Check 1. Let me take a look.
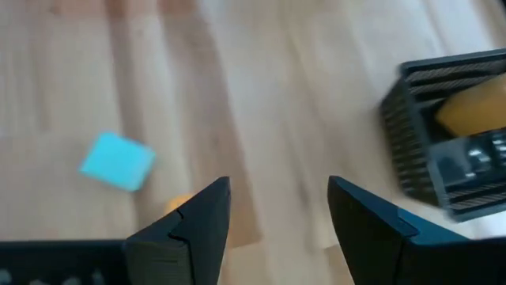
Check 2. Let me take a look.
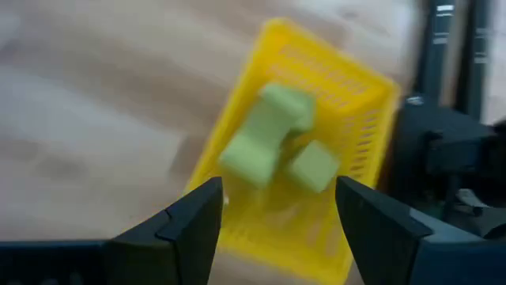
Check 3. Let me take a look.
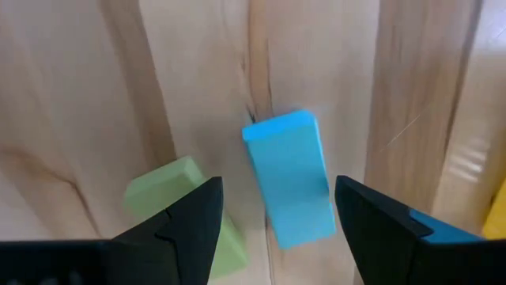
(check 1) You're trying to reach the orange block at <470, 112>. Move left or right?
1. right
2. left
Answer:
1
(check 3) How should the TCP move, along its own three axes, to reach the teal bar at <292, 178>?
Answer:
right: 0.004m, up: 0.002m and forward: 0.004m
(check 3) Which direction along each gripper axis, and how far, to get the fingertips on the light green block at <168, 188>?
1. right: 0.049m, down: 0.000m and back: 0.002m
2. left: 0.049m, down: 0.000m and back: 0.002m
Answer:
2
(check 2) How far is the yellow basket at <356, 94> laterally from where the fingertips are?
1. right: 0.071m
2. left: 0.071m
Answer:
1
